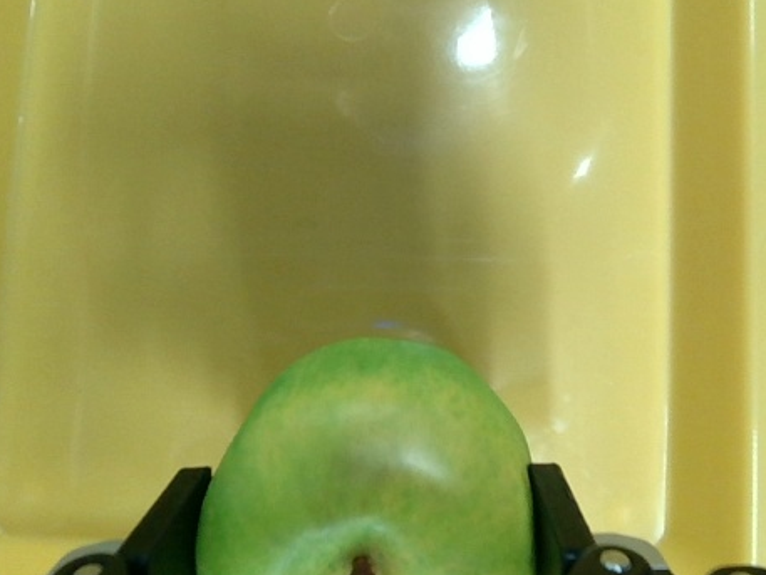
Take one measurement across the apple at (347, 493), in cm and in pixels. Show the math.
True size: about 6.9 cm
Opposite edges: (207, 493), (532, 493)
Apparent size = 532 - 207 = 325 px
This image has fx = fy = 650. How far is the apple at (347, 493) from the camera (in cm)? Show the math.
Depth = focal length * true size / apparent size = 650 * 6.9 / 325 = 13.8 cm
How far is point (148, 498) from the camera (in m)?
0.196
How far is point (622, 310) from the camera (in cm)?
20.8
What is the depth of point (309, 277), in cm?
20.5
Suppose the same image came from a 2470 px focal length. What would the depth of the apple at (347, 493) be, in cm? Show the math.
Depth = focal length * true size / apparent size = 2470 * 6.9 / 325 = 52.4 cm
